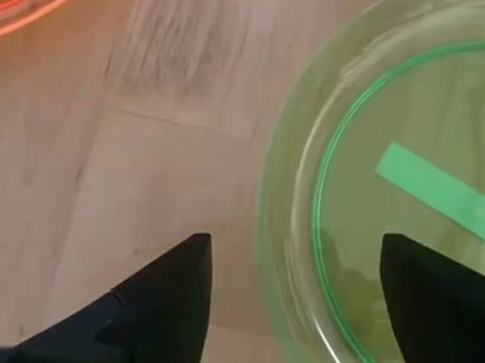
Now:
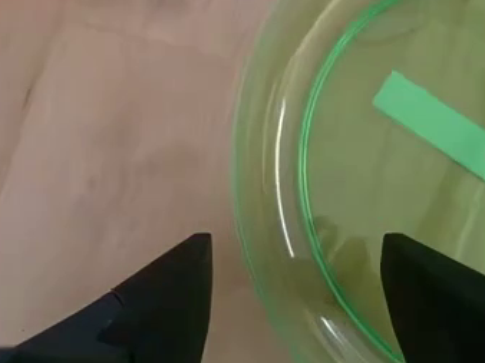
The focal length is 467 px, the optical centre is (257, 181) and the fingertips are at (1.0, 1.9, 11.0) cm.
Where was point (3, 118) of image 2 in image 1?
[59, 195]
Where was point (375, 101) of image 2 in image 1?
[378, 169]
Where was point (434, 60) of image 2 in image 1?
[429, 130]
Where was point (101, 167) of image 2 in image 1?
[144, 234]
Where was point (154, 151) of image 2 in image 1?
[188, 219]
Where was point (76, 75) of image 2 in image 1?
[119, 155]
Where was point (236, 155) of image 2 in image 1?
[260, 212]
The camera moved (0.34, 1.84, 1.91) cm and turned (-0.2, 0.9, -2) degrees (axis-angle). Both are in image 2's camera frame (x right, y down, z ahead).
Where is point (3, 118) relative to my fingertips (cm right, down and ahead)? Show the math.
Match in image 1: (59, 195)
Lens distortion: small
Corrected for the turn = (59, 195) rotated by (0.2, -0.9, 2) degrees = (50, 186)
Shift in y = 186 - 118 = 68 px
Pixels from centre = 186 - 181 = 5 px
Depth = (focal length * move down - pixels from centre * move ahead) / shift = (467 * 1.84 - 5 * 1.91) / 68 = (859.28 - 9.55) / 68 = 849.73 / 68 = 12.5 cm
Right of the camera = (x - centre x) * depth / focal length = (3 - 257) * 12.5 / 467 = -6.8 cm
Down from the camera = (y - centre y) * depth / focal length = (118 - 181) * 12.5 / 467 = -1.7 cm
Offset = (right, down, depth) - fingertips = (-6.8, -1.7, 12.5) - (1.0, 1.9, 11.0) = (-7.8, -3.6, 1.5) cm
Between the fingers? no
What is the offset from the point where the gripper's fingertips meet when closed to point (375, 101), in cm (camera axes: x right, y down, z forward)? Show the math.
Match in image 1: (378, 169)
Lens distortion: small
Corrected for the turn = (378, 169) rotated by (0.2, -0.9, 2) degrees = (371, 172)
Shift in y = 172 - 101 = 71 px
Pixels from centre = 172 - 181 = -9 px
Depth = (focal length * move down - pixels from centre * move ahead) / shift = (467 * 1.84 - (-9) * 1.91) / 71 = (859.28 - (-17.19)) / 71 = 876.47 / 71 = 12.3 cm
Right of the camera = (x - centre x) * depth / focal length = (375 - 257) * 12.3 / 467 = 3.1 cm
Down from the camera = (y - centre y) * depth / focal length = (101 - 181) * 12.3 / 467 = -2.1 cm
Offset = (right, down, depth) - fingertips = (3.1, -2.1, 12.3) - (1.0, 1.9, 11.0) = (2.1, -4.0, 1.3) cm
Between the fingers? no
